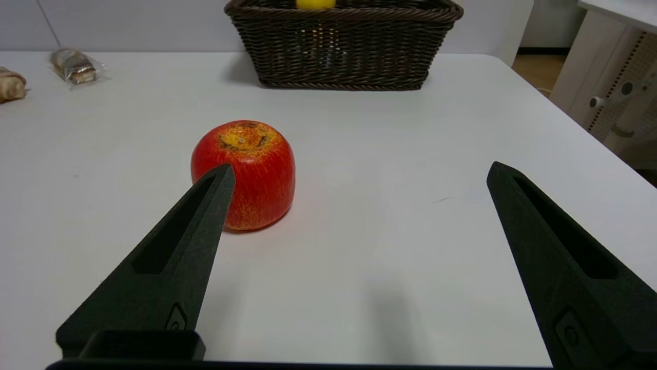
In camera coordinates, the basket near (344, 47) has a depth of 441 mm.
The spot at (61, 107) has a depth from the camera of 432 mm.
The spot at (552, 33) has a depth from the camera of 2952 mm.
Between the spot at (121, 140) and the spot at (207, 150), the one lying at greater depth is the spot at (121, 140).
